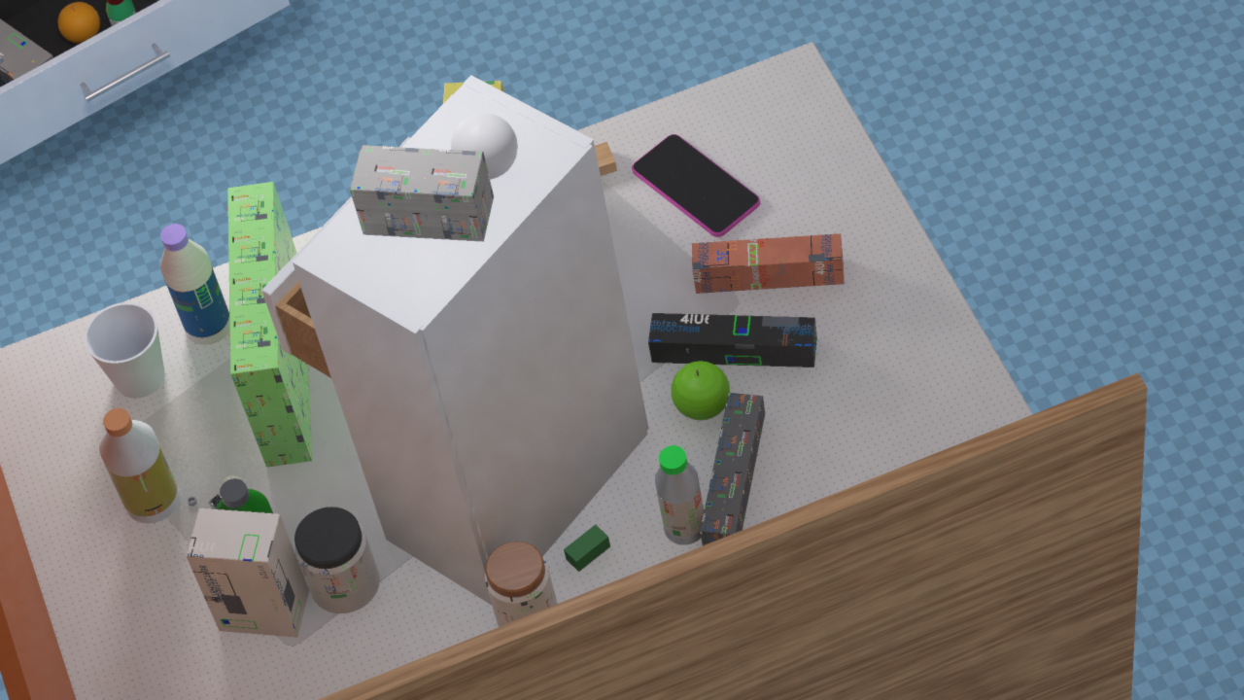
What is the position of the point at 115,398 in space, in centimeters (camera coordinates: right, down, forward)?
(-60.0, 5.7, 354.5)

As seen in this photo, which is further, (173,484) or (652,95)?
(652,95)

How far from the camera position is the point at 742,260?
3495mm

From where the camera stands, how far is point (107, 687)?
3316mm

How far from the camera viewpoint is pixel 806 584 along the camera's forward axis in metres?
3.01

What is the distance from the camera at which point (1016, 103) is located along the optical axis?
4664mm

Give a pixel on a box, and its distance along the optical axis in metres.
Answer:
[253, 331], 3.338 metres

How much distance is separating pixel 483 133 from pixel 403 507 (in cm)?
51.6

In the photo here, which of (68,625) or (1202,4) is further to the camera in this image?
(1202,4)

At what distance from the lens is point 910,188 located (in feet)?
15.06

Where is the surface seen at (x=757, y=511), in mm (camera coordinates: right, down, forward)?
(152, 181, 3352)

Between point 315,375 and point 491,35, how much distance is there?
1.45m

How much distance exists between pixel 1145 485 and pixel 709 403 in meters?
1.07

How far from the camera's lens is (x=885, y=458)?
3.37m

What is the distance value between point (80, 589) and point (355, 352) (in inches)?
22.42

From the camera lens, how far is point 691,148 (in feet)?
11.99

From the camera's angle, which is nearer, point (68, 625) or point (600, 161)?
point (68, 625)

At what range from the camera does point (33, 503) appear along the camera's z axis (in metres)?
3.47
